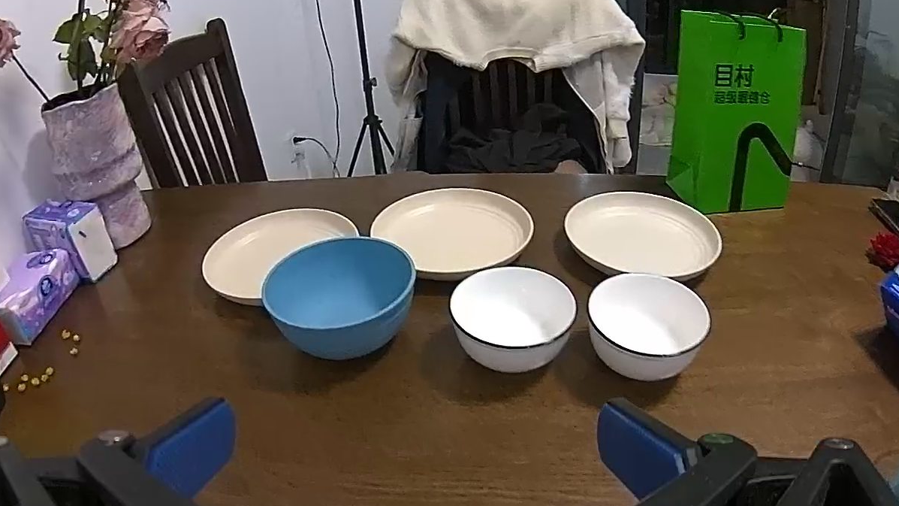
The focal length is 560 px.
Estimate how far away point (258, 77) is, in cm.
156.0
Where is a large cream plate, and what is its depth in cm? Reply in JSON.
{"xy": [619, 232], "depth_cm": 69.2}
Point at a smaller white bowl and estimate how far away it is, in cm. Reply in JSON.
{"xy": [511, 317], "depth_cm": 54.9}
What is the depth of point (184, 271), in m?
0.718
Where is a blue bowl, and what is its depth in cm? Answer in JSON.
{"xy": [339, 297], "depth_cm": 60.2}
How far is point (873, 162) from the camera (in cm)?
214.4
